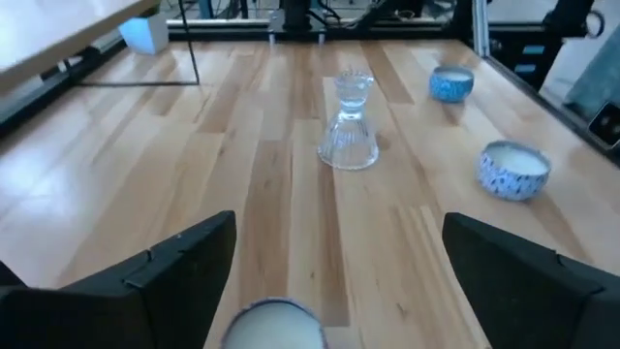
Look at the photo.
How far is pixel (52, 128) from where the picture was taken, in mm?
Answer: 412 mm.
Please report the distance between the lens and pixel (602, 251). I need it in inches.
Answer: 10.2 in.
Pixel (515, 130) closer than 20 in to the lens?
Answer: Yes.
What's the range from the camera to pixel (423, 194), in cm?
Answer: 31.3 cm.
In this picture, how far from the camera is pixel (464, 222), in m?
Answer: 0.095 m.
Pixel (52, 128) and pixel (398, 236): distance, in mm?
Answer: 457 mm.
